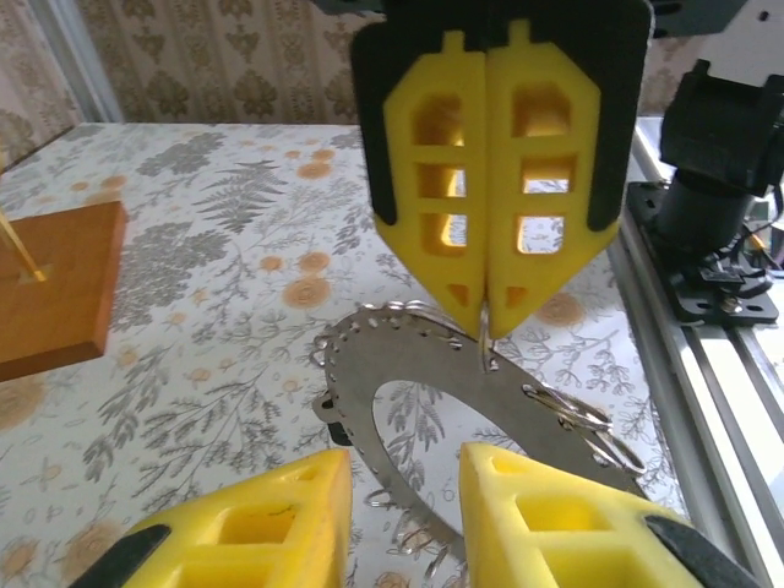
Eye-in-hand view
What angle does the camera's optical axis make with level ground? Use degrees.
42 degrees.
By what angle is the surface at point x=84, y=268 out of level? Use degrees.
1 degree.
